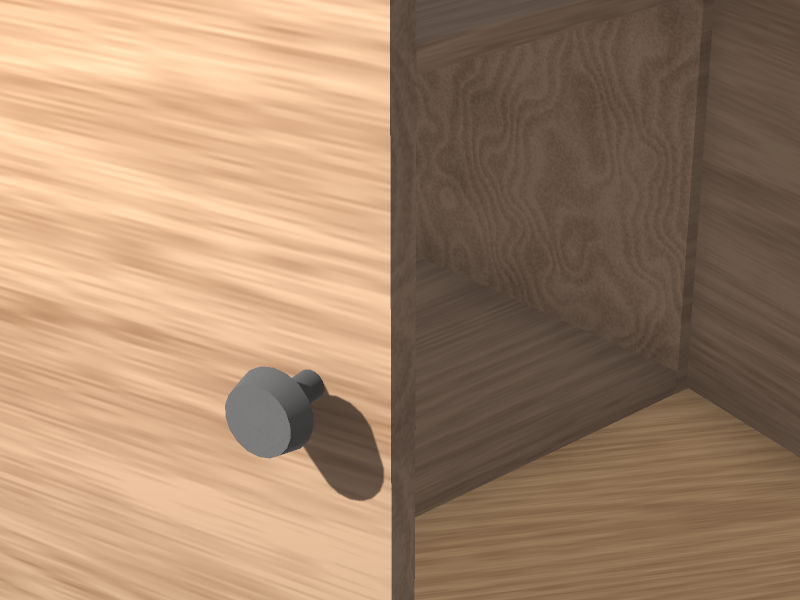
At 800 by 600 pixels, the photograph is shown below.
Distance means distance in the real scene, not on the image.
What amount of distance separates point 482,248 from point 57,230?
60.6cm

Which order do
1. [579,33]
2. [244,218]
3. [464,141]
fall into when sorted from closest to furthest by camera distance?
1. [244,218]
2. [579,33]
3. [464,141]

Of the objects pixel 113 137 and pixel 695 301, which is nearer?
pixel 113 137

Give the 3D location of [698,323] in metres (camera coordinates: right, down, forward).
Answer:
(0.172, 0.014, 1.077)

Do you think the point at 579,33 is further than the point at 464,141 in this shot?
No

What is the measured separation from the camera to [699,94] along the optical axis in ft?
3.352

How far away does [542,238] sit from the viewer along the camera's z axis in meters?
1.147

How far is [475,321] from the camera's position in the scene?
115.4 cm

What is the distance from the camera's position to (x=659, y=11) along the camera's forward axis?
102.4cm

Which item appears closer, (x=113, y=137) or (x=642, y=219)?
(x=113, y=137)

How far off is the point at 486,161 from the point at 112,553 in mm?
563

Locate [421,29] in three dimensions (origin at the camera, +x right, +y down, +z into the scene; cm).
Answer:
(1.0, -12.8, 88.7)

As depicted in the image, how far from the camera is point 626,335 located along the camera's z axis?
1116 millimetres

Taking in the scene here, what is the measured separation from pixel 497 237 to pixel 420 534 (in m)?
0.276

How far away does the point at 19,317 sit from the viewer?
634 millimetres

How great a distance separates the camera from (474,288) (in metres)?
1.198

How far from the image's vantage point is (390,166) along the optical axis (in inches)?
20.77

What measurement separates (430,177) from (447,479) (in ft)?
0.944

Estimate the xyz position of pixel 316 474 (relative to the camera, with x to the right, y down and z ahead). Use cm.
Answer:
(-2.6, 5.5, 58.7)

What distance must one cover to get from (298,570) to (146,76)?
0.547 feet

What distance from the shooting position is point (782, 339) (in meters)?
1.015

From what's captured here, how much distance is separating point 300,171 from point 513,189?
0.618 meters

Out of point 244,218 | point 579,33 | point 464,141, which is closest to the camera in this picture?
point 244,218
